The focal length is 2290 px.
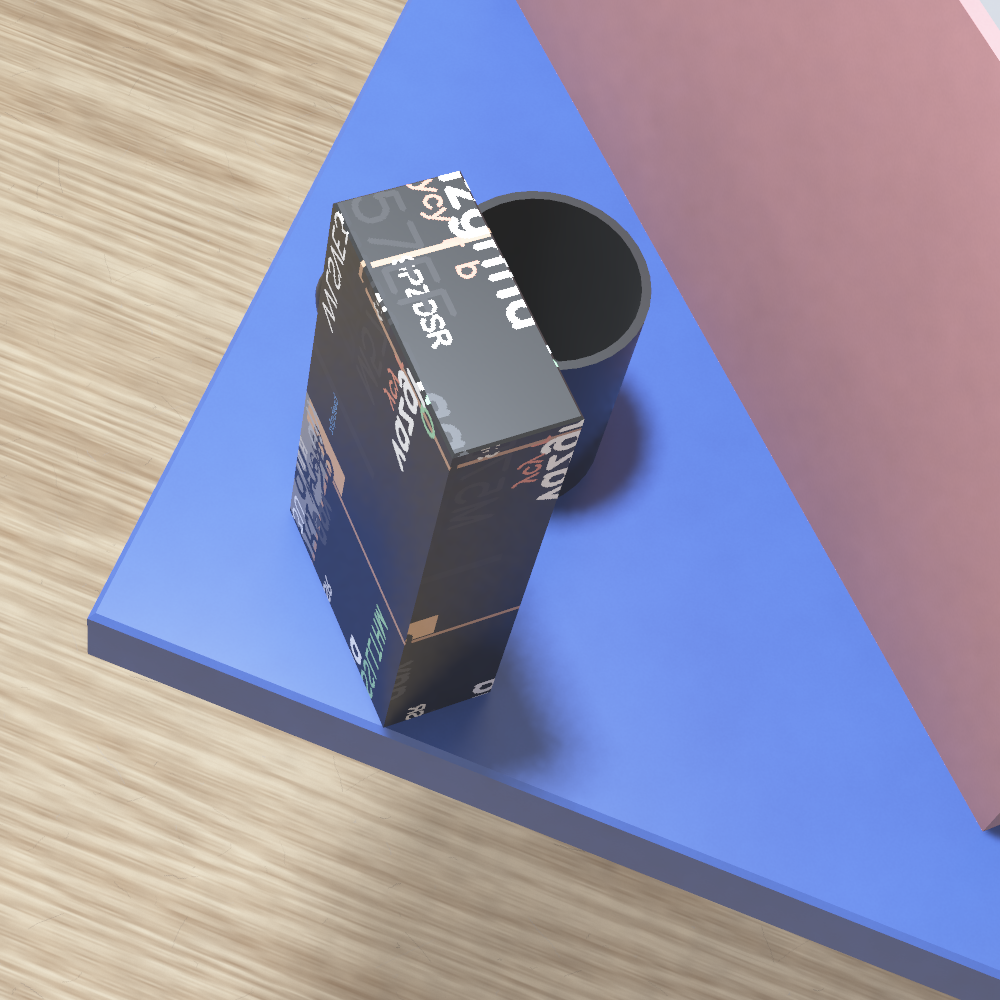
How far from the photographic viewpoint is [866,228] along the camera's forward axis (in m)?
0.68

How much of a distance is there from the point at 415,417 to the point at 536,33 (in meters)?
0.32

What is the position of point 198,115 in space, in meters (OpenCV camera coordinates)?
(-0.263, -0.335, 2.000)

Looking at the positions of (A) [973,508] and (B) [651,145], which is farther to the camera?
(B) [651,145]

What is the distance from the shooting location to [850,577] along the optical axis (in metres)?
0.76

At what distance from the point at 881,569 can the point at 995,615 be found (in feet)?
0.21

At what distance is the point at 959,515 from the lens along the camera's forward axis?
685mm

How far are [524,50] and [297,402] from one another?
0.18 m

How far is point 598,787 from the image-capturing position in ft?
2.36

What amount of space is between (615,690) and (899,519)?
105 millimetres

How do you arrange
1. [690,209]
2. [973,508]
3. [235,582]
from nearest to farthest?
[973,508]
[235,582]
[690,209]

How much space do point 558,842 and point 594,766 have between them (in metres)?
1.01

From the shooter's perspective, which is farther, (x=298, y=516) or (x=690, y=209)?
(x=690, y=209)

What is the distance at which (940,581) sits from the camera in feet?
2.32

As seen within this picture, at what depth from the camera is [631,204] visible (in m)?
0.83

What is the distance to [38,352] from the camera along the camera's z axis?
1.86 metres

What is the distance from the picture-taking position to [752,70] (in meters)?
0.72

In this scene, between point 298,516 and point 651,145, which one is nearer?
point 298,516

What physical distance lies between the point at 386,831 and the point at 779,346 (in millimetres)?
1004

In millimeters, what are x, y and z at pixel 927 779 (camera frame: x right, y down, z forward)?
(138, 90, 737)

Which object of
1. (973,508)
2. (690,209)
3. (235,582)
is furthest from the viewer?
(690,209)

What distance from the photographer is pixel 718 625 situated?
2.472 ft

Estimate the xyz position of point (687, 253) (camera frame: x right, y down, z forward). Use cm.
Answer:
(6.6, -8.6, 80.2)
